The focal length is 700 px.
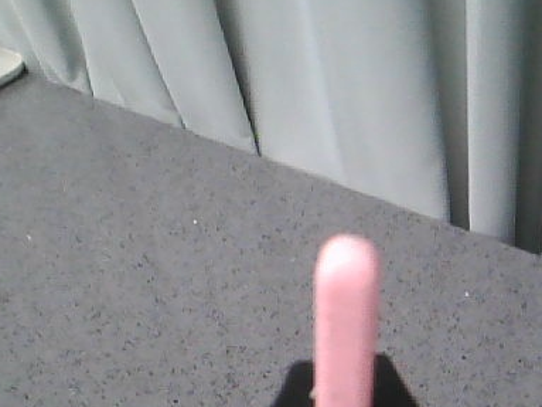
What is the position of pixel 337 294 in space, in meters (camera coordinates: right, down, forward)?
(0.008, 0.010, 0.079)

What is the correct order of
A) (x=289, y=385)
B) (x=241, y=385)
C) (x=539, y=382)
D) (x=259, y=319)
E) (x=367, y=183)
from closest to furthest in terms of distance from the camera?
(x=289, y=385) → (x=539, y=382) → (x=241, y=385) → (x=259, y=319) → (x=367, y=183)

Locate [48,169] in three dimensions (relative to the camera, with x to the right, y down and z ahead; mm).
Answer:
(-207, -31, 680)

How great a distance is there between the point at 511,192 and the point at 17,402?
372 millimetres

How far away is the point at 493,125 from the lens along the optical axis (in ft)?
1.55

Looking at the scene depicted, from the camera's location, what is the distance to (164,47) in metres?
0.62

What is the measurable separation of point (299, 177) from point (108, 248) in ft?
0.56

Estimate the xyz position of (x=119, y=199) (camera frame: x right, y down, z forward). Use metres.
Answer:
(-0.132, -0.003, 0.629)

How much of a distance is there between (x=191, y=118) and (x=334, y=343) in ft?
2.00

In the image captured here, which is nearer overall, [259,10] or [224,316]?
[224,316]

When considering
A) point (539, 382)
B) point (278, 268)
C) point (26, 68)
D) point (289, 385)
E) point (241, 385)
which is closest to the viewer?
point (289, 385)

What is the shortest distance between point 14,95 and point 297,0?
41.3 centimetres

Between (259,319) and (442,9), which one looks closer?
(442,9)

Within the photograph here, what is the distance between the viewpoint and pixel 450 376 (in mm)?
433

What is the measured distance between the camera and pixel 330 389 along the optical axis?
0.08 m

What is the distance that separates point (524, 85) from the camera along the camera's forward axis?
1.512 feet

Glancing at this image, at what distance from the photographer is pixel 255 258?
54.4 cm

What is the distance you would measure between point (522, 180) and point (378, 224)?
0.12 m

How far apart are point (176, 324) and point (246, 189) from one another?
0.507 feet

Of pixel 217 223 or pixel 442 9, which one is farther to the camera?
pixel 217 223

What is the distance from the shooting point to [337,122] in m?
0.55

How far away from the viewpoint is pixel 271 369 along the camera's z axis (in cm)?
46.0

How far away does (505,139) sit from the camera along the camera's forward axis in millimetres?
480
